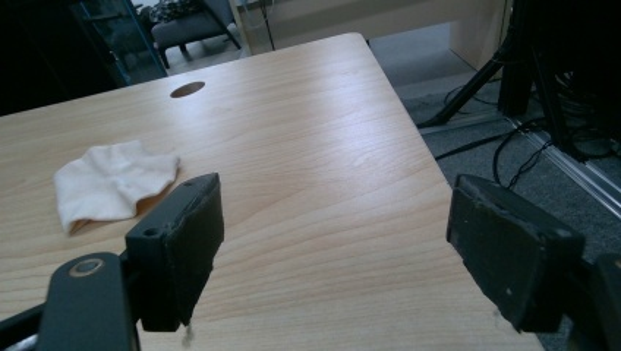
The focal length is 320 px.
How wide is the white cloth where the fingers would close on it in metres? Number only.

0.099

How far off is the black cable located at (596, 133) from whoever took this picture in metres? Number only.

1.111

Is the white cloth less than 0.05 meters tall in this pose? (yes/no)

Yes.

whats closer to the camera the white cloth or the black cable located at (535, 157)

white cloth

